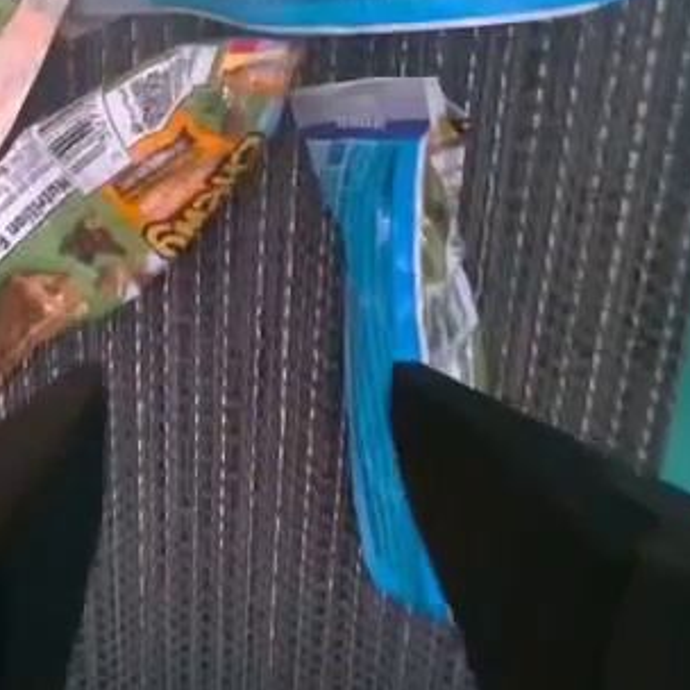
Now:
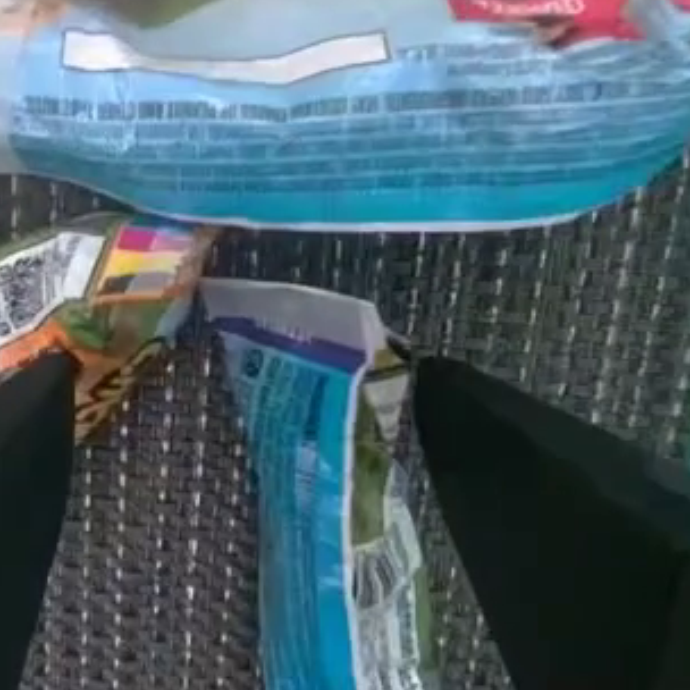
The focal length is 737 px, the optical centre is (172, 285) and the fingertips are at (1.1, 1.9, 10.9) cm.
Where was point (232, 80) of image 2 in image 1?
out of view
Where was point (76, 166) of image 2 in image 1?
out of view
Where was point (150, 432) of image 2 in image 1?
[250, 215]
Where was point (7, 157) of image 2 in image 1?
out of view
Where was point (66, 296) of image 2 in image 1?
[194, 84]
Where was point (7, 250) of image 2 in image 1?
[140, 68]
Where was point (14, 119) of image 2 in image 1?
out of view
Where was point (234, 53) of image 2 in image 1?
out of view
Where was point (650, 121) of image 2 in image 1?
out of view
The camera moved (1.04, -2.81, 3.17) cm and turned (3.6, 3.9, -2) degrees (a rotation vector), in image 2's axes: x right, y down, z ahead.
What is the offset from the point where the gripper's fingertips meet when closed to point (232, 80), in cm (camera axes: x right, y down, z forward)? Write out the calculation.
In image 1: out of view, so can't triangulate
Depth ≈ 9.8 cm
Right of the camera = (x - centre x) · depth / focal length = (232 - 172) · 9.8 / 737 = 0.8 cm
Down from the camera = (y - centre y) · depth / focal length = (80 - 285) · 9.8 / 737 = -2.7 cm
From the fingertips = (right, down, depth) - fingertips = (0.8, -2.7, 9.8) - (1.1, 1.9, 10.9) = (-0.3, -4.6, -1.1) cm
Is that point where the fingertips would close? no
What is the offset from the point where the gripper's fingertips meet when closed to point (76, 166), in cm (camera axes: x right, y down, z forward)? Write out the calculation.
In image 1: out of view, so can't triangulate
Depth ≈ 10.6 cm
Right of the camera = (x - centre x) · depth / focal length = (76 - 172) · 10.6 / 737 = -1.4 cm
Down from the camera = (y - centre y) · depth / focal length = (166 - 285) · 10.6 / 737 = -1.7 cm
From the fingertips = (right, down, depth) - fingertips = (-1.4, -1.7, 10.6) - (1.1, 1.9, 10.9) = (-2.5, -3.6, -0.3) cm
Is that point where the fingertips would close? no
